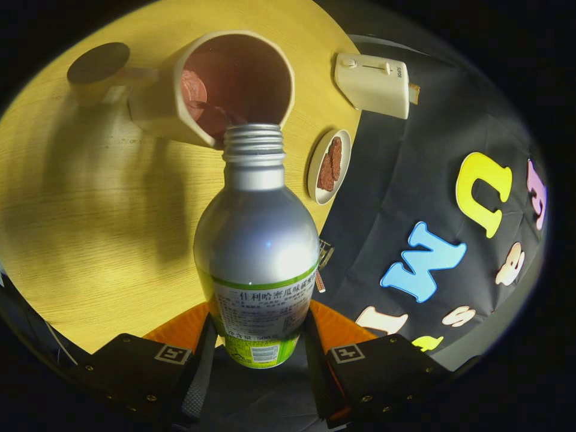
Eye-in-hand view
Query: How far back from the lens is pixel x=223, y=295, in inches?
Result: 3.2 in
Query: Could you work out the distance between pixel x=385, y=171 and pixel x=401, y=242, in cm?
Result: 31.1 cm
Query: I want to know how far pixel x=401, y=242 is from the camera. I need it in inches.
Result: 26.1 in
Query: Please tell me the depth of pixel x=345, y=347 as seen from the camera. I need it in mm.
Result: 72 mm
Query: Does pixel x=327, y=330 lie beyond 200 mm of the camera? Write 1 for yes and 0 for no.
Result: 0
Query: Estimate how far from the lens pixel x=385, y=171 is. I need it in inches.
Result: 25.8 in
